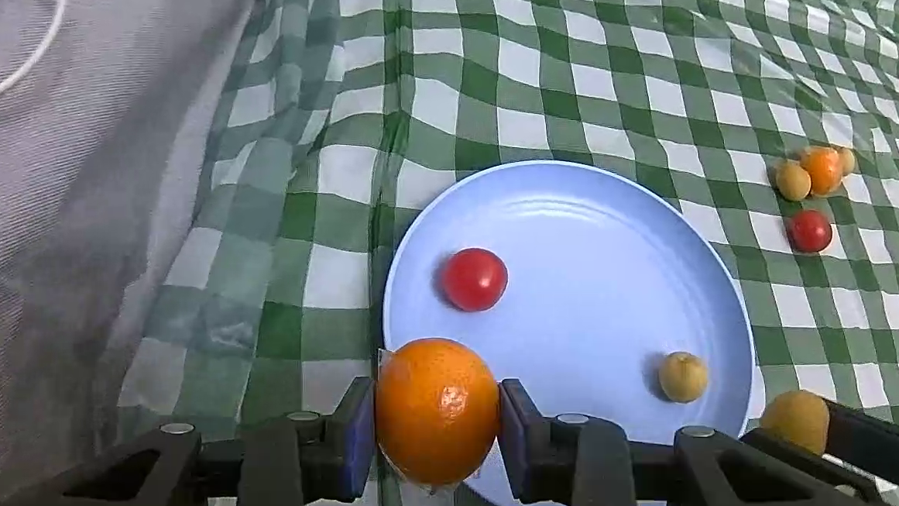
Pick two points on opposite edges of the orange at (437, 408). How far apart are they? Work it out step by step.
Actual size ≈ 3.7 cm
Edges: (437, 339), (437, 488)
Apparent size = 488 - 339 = 149 px
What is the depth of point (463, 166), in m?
0.336
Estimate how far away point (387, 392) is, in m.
0.136
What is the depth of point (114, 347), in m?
0.231
